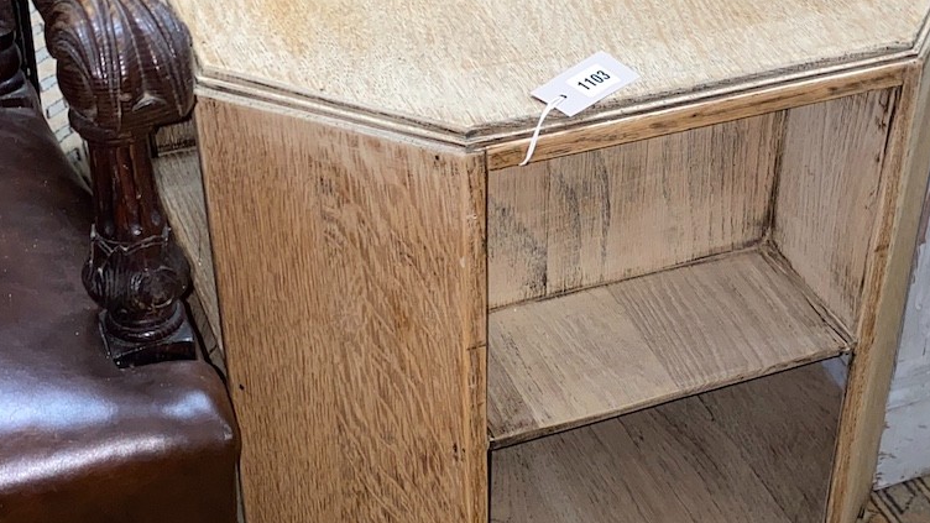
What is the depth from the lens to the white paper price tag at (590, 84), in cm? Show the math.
Opposite edges: (531, 93), (636, 73)
Real span across the line of sight ≈ 7.9 cm
Apparent span = √((636 − 531)² + (93 − 73)²) = 107 px
Focal length ≈ 1440 px
Distance from the camera = focal length × real span / apparent span = 1440 × 7.9 / 107 = 106.3 cm
